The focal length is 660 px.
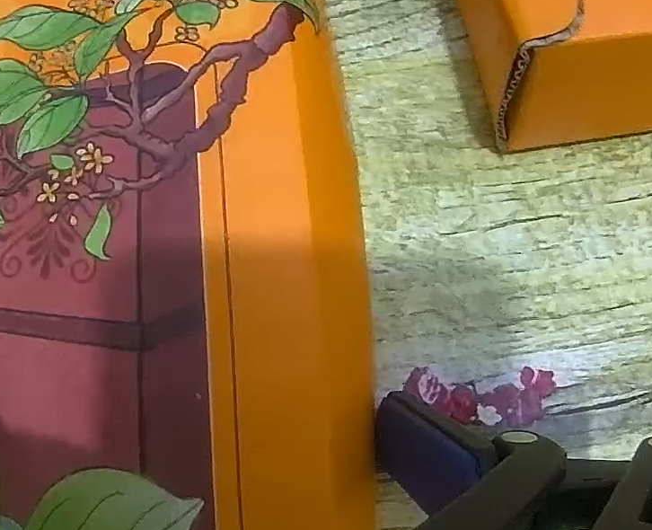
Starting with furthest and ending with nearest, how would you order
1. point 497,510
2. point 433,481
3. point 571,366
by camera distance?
point 571,366
point 433,481
point 497,510

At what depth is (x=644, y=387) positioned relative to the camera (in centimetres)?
15.4

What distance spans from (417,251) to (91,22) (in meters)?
0.10

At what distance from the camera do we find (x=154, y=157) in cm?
12.3

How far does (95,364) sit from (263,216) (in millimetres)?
40

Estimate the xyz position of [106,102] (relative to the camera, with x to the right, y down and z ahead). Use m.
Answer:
(-0.044, -0.033, 0.127)

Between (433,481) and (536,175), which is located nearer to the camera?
(433,481)

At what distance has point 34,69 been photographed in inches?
5.21

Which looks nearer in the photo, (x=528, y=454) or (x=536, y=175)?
(x=528, y=454)

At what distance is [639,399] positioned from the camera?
0.503 feet

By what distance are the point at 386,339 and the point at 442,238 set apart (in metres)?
0.03

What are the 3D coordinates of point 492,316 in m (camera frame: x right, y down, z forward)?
(0.042, 0.013, 0.163)

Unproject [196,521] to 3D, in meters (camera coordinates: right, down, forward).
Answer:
(-0.020, 0.044, 0.107)

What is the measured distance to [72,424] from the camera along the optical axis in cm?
11.2

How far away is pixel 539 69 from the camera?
0.423 ft

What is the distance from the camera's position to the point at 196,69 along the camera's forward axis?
0.13 metres

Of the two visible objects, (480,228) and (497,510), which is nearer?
(497,510)

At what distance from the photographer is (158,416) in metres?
0.11

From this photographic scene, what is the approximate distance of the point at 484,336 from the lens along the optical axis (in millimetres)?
162

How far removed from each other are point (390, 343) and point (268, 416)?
0.06 meters

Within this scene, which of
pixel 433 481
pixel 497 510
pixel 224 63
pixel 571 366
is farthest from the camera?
pixel 571 366

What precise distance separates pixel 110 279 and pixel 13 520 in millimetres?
49
